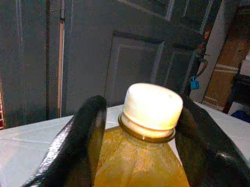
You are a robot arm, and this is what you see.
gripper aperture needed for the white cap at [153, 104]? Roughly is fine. About 3cm.
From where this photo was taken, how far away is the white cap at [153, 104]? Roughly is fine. Looks like 7cm.
